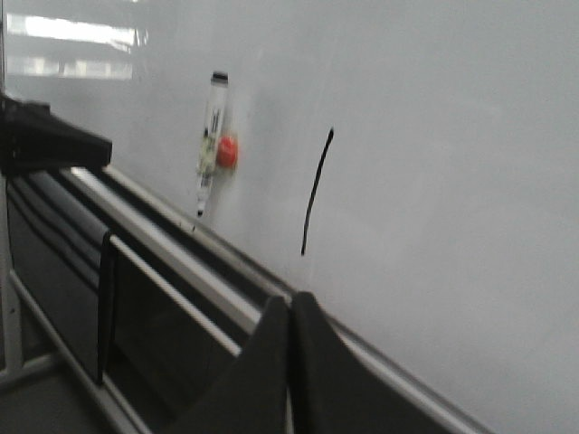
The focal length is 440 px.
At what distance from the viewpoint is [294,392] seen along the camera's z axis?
3.64 inches

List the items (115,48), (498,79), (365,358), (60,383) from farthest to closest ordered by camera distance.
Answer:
(60,383), (115,48), (365,358), (498,79)

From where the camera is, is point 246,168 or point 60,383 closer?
point 246,168

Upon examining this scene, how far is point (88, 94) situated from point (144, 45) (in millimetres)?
155

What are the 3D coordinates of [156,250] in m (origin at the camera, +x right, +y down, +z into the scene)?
(-0.159, 0.051, 0.519)

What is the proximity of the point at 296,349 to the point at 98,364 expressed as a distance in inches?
28.54

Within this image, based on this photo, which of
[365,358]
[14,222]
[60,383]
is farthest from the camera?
[60,383]

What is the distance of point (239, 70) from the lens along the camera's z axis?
1.268 ft

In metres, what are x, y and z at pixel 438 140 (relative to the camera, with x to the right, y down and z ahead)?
(0.090, -0.041, 0.274)

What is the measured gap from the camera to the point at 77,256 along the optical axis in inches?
26.95

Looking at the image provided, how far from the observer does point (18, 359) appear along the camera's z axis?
1.139 meters

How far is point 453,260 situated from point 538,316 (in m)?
0.053

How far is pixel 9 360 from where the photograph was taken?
112.2 cm

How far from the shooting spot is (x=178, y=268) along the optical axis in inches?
19.33

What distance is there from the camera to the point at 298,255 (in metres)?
0.366

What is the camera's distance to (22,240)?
872 millimetres

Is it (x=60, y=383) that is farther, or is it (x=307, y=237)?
(x=60, y=383)

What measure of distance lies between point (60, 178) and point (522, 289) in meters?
0.694

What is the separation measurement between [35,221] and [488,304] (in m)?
0.777

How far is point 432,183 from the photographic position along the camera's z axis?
0.279 metres

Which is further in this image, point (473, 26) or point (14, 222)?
point (14, 222)

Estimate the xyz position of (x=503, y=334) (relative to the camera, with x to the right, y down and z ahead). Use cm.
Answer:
(12.3, 7.4, 26.2)

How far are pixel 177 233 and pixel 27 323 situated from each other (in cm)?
85.6
